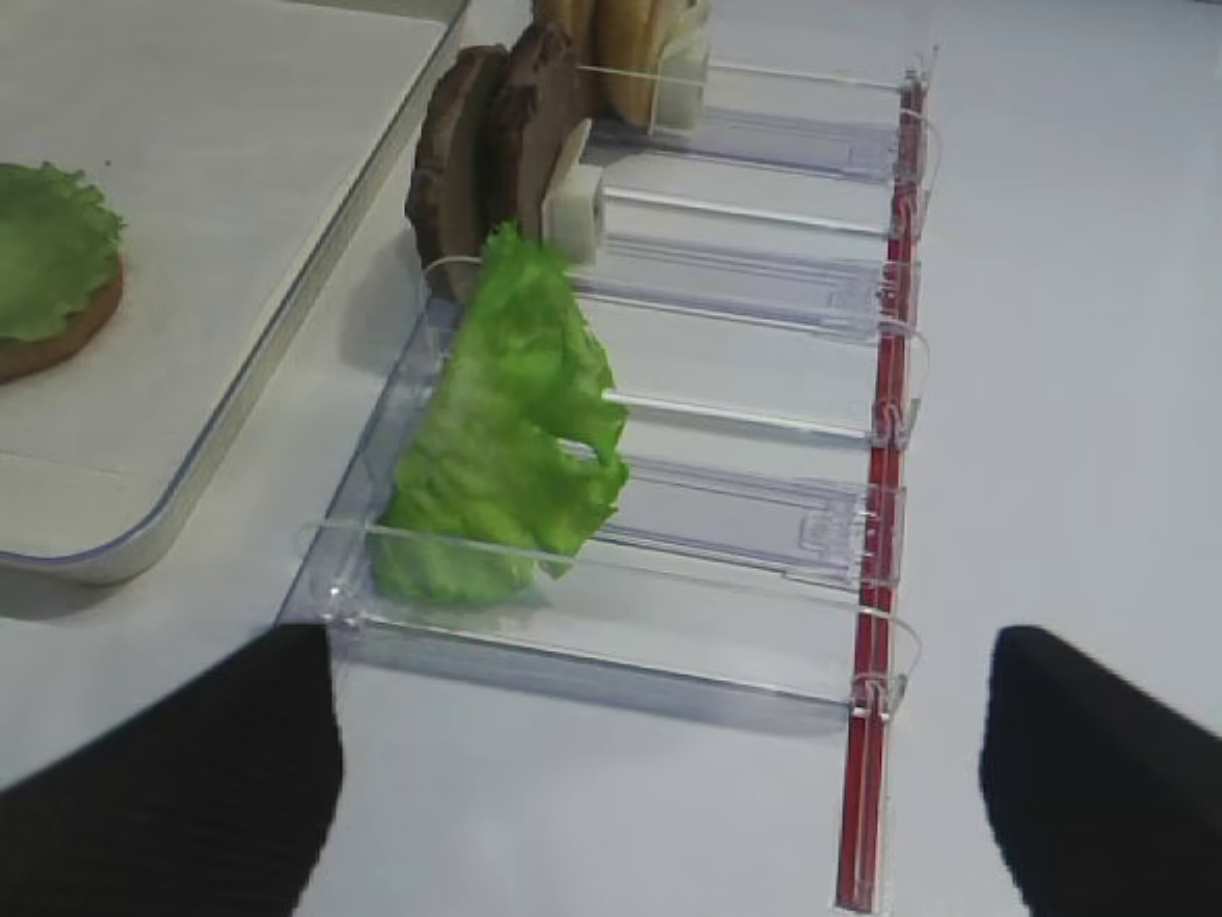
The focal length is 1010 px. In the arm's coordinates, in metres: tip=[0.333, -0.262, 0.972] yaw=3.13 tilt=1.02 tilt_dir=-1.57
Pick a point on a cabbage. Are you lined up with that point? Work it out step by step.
Cabbage: pixel (505, 424)
Going straight down, the gripper lands: below the image
Error right in the image ≈ -0.048 m
Error up in the image ≈ 0.139 m
Image right, in the arm's axes = (cos(yaw), sin(yaw)) = (cos(3.13), sin(3.13)) = (-1.000, 0.012)
Image up, in the arm's axes = (-sin(yaw), cos(yaw)) = (-0.012, -1.000)
Move = error right · image right + error up · image up = -0.048 · (-1.000, 0.012) + 0.139 · (-0.012, -1.000) = (0.046, -0.140) m
Goal = tip + move = (0.333, -0.262) + (0.046, -0.140) = (0.379, -0.402) m
Distance to move = √(0.046² + (-0.140)²) = 0.147 m
Lined up (within 0.02 m)? 0.147 ≥ 0.02, so no
